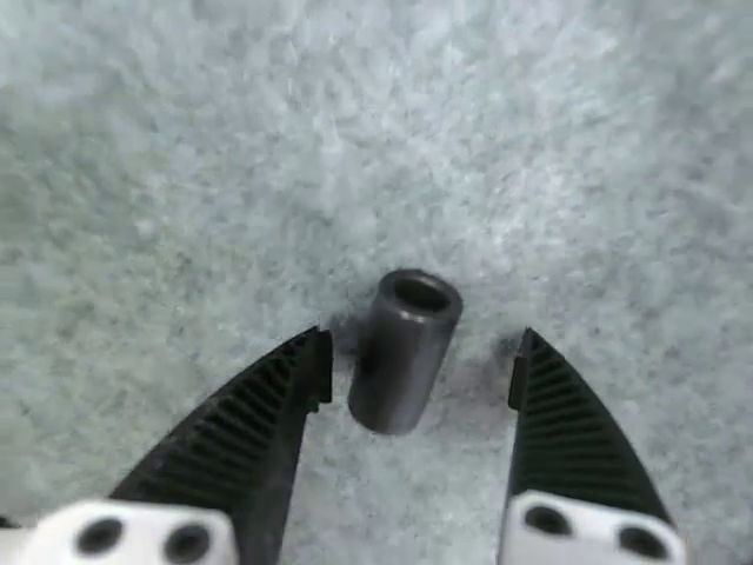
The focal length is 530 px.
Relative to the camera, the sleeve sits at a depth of 0.10 m.
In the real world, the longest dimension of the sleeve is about 0.04 m.
